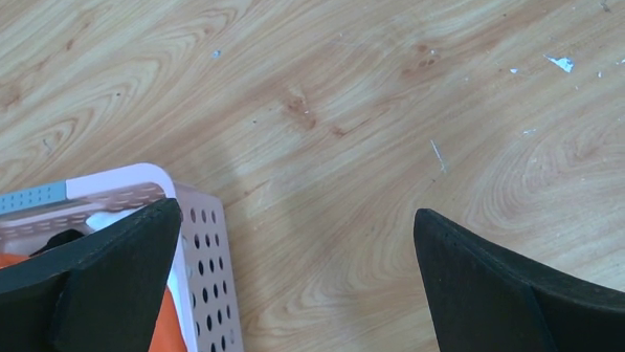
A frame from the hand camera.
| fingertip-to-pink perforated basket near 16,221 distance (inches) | 8.0 |
